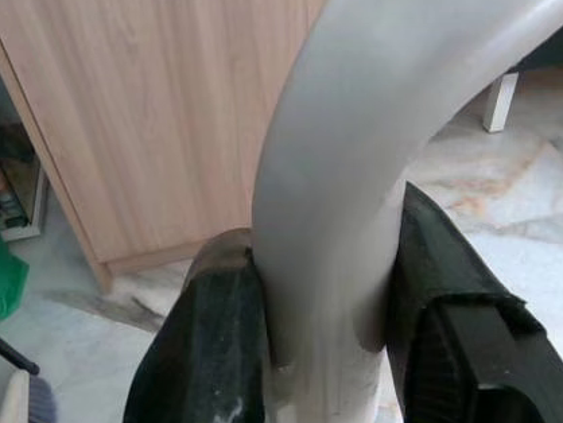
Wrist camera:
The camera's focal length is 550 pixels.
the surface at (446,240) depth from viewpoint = 7.4 cm.
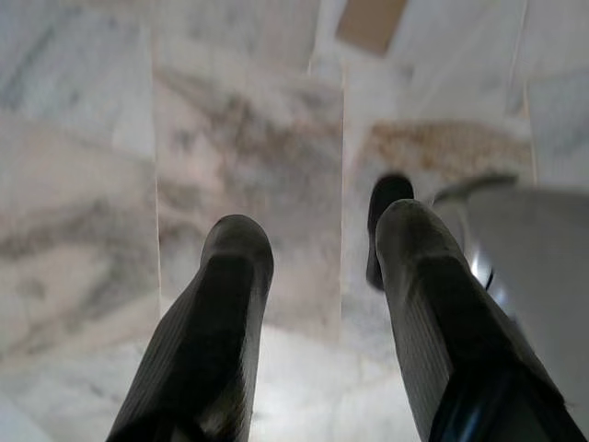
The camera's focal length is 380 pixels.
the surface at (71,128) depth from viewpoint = 62.8 cm.
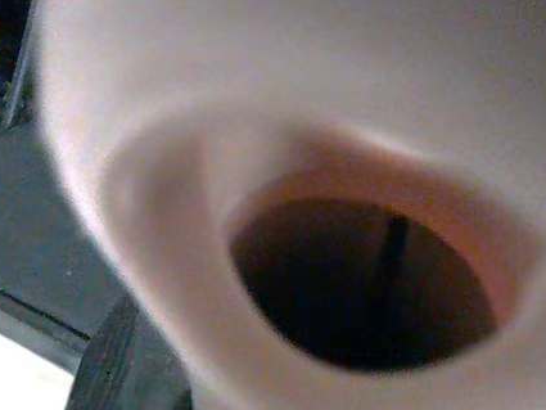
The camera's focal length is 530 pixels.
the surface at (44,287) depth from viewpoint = 45.2 cm.
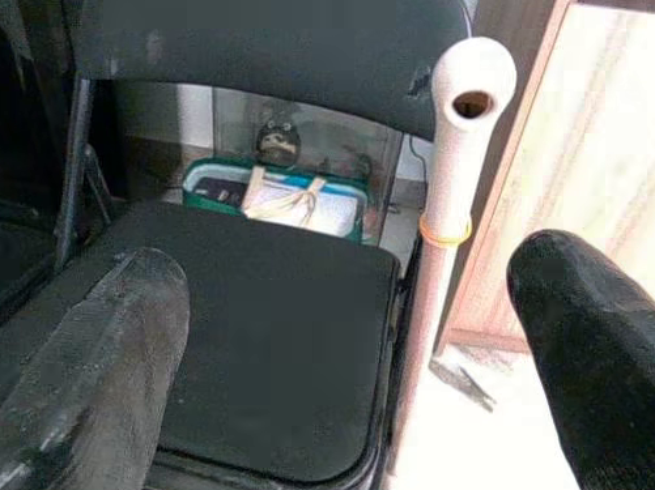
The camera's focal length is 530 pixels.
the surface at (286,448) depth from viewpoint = 43.8 cm.
